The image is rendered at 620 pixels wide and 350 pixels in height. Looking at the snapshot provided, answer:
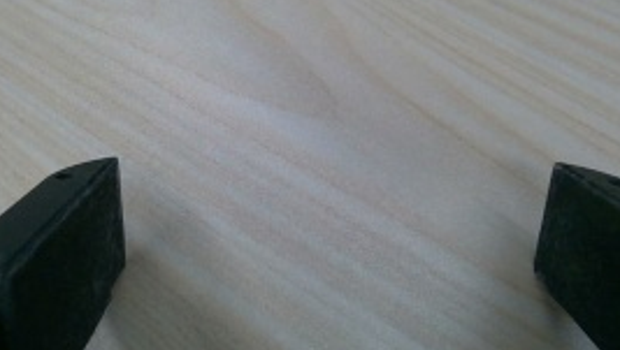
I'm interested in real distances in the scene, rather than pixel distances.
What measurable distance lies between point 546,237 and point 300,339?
0.048 meters

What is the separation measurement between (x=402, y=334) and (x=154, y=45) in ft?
0.292

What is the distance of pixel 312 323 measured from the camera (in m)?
0.097

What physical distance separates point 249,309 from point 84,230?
3.8 cm

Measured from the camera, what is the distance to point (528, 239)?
107 mm

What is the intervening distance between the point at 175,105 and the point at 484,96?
7.4 cm

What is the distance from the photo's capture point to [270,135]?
11.5 centimetres

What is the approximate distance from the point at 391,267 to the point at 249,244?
29 millimetres

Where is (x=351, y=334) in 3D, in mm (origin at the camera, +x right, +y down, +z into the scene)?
(8, 30, 97)

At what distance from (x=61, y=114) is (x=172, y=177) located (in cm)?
3.2

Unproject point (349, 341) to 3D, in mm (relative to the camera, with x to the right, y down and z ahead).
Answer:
(7, 31, 96)

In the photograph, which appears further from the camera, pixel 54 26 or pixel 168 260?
pixel 54 26

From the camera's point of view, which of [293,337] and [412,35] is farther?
[412,35]

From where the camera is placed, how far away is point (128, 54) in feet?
0.403

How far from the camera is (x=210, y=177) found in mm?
109

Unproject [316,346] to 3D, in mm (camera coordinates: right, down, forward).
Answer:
(1, 32, 96)

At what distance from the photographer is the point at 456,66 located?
126 millimetres

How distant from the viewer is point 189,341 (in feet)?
0.310

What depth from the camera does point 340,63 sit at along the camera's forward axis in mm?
125

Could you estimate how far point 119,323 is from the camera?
0.313ft

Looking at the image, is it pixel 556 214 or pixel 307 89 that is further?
pixel 307 89
